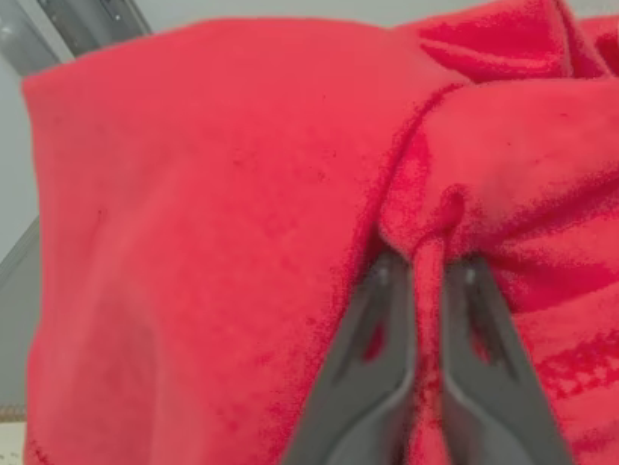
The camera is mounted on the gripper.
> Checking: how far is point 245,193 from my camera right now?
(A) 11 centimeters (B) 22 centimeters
A
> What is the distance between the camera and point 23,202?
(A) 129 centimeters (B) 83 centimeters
B
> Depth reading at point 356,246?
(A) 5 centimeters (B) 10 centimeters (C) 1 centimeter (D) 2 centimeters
B
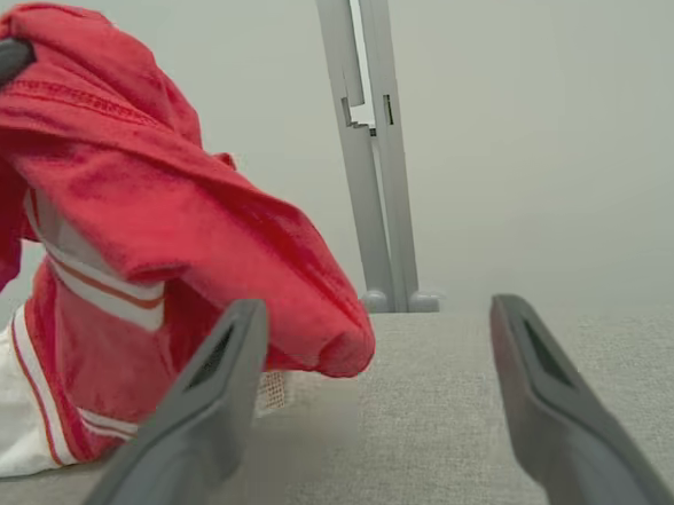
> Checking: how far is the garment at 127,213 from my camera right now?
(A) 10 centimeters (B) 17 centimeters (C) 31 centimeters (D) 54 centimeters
B
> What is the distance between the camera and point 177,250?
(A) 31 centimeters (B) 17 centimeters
B
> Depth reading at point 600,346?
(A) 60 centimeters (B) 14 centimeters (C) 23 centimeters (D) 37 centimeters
D
